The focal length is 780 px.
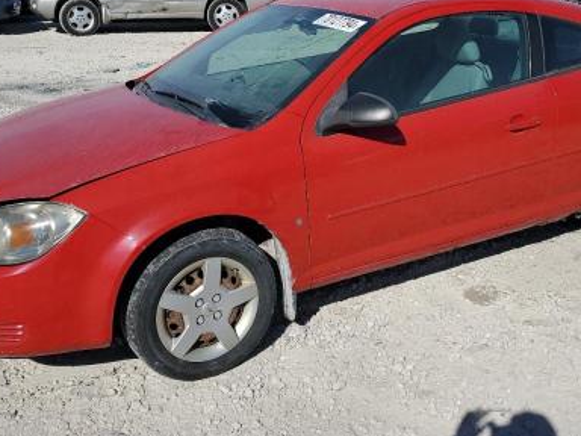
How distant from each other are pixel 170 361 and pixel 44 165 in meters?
0.97

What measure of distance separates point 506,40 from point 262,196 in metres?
1.69

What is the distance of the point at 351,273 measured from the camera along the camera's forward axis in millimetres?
3709

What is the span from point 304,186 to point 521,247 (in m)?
1.87

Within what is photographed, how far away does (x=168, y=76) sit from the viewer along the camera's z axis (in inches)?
168

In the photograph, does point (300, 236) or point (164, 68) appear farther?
point (164, 68)

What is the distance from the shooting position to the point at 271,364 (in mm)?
3555

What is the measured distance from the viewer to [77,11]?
14.3 meters

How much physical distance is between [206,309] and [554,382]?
1.52 m

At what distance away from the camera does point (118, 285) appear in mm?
3113

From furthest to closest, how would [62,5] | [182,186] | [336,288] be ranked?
[62,5] > [336,288] > [182,186]

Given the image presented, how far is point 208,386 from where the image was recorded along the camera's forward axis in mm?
3399

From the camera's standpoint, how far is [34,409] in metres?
3.27

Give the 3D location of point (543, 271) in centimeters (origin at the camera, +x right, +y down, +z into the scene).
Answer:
(143, 30, 435)

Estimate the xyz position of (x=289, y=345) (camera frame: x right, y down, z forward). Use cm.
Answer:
(0, 60, 369)

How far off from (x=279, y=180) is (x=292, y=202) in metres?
0.12

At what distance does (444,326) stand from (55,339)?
1.81 meters

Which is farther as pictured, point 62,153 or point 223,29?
point 223,29

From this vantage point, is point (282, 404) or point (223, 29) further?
point (223, 29)

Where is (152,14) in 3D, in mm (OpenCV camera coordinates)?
(-2586, -3807, 14480)

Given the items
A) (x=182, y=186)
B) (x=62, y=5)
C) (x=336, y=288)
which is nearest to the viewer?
(x=182, y=186)

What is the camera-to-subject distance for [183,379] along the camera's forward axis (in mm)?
3375

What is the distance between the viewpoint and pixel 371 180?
3538 mm
